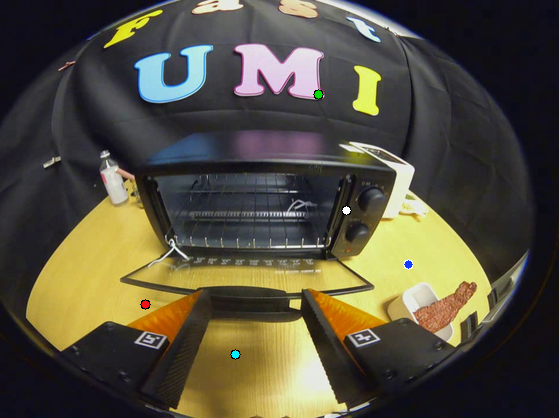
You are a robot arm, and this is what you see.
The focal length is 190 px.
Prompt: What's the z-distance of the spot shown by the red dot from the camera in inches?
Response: 7.5 in.

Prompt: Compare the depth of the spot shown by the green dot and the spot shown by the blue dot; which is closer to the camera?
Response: The spot shown by the blue dot.

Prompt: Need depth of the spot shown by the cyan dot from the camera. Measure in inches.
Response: 6.2 in.

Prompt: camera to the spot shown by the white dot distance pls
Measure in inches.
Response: 9.3 in.

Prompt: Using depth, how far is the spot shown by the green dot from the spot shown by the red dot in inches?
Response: 35.0 in.

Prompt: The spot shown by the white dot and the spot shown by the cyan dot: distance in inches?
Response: 9.8 in.

